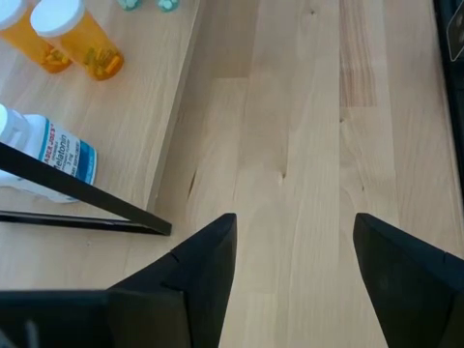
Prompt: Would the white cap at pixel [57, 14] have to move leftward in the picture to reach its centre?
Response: no

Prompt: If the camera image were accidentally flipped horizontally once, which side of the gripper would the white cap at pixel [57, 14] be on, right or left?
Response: right

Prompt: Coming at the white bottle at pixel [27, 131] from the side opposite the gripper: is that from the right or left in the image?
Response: left

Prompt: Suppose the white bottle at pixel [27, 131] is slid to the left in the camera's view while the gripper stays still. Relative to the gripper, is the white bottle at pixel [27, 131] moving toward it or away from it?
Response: away from it

